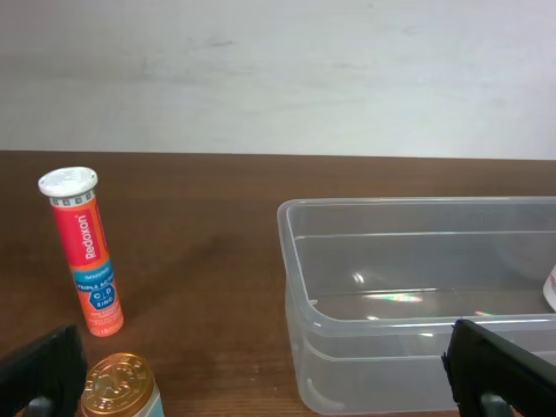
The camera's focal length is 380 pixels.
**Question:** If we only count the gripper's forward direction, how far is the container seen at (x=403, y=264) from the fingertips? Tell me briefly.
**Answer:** Approx. 21.3 cm.

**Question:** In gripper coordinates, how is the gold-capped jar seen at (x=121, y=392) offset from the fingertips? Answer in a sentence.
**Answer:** Head 8.2 cm to the left, 11.0 cm down and 7.1 cm forward.

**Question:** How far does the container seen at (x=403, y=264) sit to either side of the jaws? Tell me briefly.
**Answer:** 12.1 cm to the right, more or less.

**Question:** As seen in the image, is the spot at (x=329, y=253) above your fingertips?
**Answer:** Yes.

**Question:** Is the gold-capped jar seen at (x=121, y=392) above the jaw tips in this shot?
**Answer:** No.

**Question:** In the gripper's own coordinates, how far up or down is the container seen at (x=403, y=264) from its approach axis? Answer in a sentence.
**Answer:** In the gripper's frame, the vertical correction needed to align with the container seen at (x=403, y=264) is 12.2 cm down.

